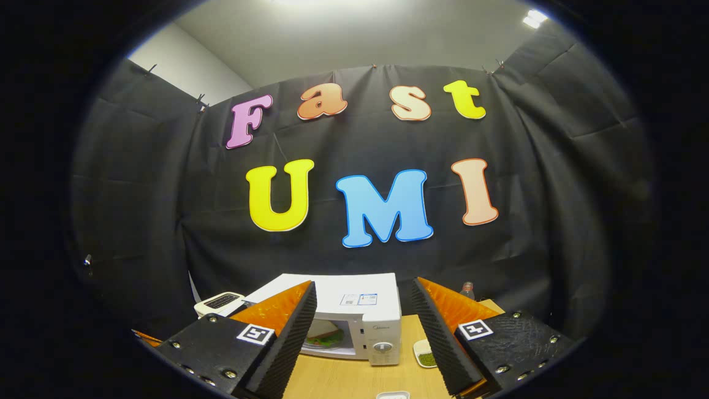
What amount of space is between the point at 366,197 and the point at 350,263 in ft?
0.956

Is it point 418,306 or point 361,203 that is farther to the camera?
point 361,203

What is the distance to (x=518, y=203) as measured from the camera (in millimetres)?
641

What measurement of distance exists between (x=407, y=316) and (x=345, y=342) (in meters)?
0.279

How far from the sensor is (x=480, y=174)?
27.72 inches

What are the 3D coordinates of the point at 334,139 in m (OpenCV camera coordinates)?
(-0.084, -0.279, 0.771)

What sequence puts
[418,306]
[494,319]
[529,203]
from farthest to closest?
1. [529,203]
2. [418,306]
3. [494,319]

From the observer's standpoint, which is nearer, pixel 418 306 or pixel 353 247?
pixel 418 306

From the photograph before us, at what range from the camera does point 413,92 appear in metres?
0.782

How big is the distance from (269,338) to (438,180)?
77.6 cm

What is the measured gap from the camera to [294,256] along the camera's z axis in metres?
0.725

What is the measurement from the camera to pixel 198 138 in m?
0.790

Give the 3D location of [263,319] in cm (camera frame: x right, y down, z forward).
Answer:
(-5.4, 7.9, 8.6)

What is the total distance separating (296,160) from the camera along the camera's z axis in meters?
0.771

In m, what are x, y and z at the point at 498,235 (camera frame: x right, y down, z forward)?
(0.601, 0.169, 0.649)

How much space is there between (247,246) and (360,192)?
547 millimetres

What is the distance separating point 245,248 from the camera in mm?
738

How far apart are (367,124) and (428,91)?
38.9 centimetres

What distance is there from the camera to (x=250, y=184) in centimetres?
77.1

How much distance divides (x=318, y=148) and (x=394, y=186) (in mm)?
352

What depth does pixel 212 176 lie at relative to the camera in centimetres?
78.4

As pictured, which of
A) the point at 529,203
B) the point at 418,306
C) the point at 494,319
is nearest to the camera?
the point at 494,319

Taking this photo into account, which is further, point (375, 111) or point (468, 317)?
point (375, 111)
